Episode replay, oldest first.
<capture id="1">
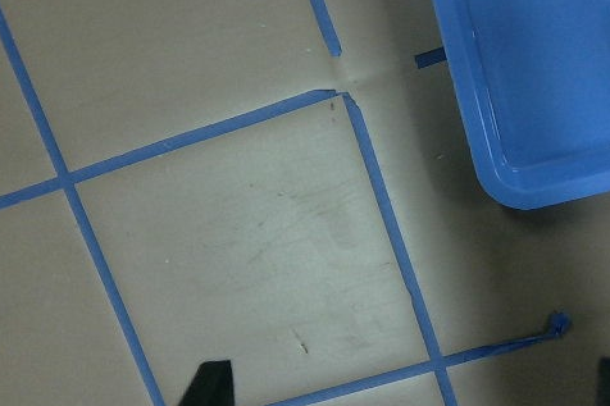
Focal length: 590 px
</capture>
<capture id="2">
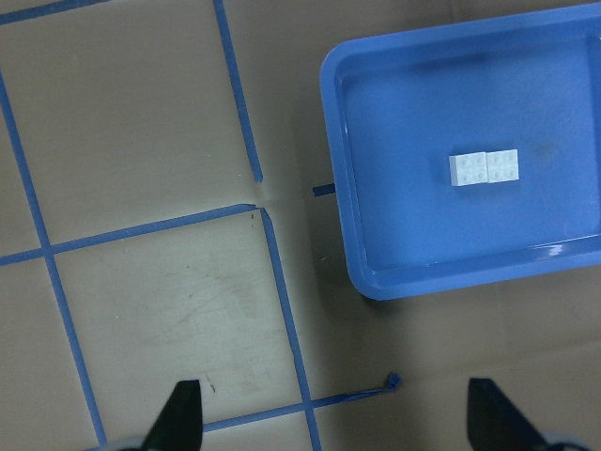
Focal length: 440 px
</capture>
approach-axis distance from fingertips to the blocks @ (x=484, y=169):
0.312 m
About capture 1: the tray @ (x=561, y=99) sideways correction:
right 0.128 m
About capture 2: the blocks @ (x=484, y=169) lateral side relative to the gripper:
right
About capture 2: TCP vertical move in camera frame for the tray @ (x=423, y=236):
up
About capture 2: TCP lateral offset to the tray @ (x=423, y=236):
right 0.120 m
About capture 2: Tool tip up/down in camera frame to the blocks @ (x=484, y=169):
up
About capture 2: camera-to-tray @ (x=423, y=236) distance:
0.486 m
